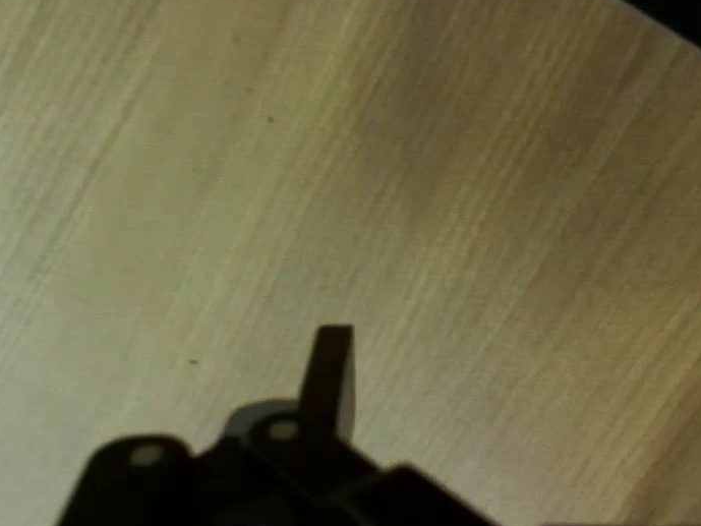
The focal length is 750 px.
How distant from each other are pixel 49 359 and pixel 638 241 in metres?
0.177

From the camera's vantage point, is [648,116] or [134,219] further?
[134,219]

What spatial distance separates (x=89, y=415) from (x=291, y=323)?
0.072 metres

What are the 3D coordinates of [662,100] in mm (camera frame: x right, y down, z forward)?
(81, -42, 187)

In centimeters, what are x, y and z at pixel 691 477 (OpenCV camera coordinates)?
(10.3, 6.5, 21.6)

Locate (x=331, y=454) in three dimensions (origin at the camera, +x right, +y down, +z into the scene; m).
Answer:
(-0.003, 0.028, 0.108)

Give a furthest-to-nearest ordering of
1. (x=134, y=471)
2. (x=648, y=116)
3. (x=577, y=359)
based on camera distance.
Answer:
(x=577, y=359)
(x=648, y=116)
(x=134, y=471)

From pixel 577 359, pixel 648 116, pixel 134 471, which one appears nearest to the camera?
pixel 134 471

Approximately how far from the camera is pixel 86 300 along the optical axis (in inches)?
8.95

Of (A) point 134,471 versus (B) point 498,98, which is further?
(B) point 498,98

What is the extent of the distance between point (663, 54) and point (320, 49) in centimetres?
8.8

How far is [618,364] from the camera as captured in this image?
210 millimetres

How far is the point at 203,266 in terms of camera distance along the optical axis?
22.0cm

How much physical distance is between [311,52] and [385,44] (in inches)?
0.76

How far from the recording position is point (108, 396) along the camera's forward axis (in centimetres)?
23.8

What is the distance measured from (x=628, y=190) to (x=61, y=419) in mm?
184

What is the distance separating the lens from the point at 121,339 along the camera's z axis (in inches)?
9.09

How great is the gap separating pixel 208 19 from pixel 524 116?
0.282 feet

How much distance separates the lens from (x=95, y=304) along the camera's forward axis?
22.8cm

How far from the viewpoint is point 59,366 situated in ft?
0.772

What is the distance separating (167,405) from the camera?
0.237 meters

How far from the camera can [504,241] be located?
0.674 ft
